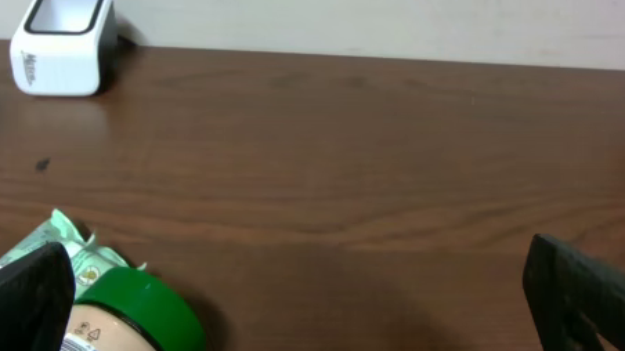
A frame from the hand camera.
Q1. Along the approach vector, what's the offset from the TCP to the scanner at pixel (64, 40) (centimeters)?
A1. About 37.5 centimeters.

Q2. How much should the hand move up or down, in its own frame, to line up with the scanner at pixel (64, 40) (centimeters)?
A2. 4.9 centimeters down.

